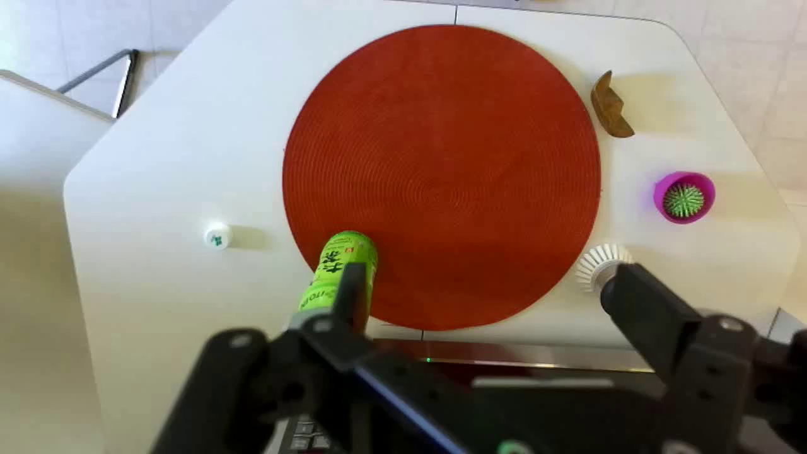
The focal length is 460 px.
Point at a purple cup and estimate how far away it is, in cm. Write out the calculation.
Position in the image: (710, 193)
Endpoints: (684, 171), (684, 224)
Span in pixels = 224 - 171 = 53 px
Physical span: about 5.9 cm
Depth = focal length * physical span / span in pixels = 460 * 5.9 / 53 = 51.2 cm
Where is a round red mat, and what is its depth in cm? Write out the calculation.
Position in the image: (441, 180)
Endpoints: (321, 81), (567, 270)
Span in pixels = sqrt((567 - 321)^2 + (270 - 81)^2) = 310 px
Physical span: about 37.3 cm
Depth = focal length * physical span / span in pixels = 460 * 37.3 / 310 = 55.3 cm
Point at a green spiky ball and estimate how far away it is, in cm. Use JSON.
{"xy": [684, 201], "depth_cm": 52.6}
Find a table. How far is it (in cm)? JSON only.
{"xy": [157, 171], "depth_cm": 54.9}
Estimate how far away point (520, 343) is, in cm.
62.4
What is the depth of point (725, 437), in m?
0.07
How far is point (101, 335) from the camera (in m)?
0.63
